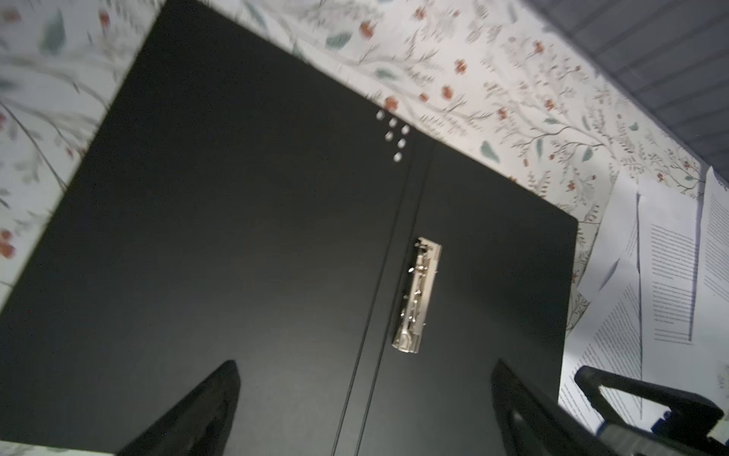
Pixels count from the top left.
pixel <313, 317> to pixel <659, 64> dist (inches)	24.6
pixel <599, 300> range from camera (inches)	13.5
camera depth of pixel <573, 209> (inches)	13.6
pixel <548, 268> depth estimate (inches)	12.5
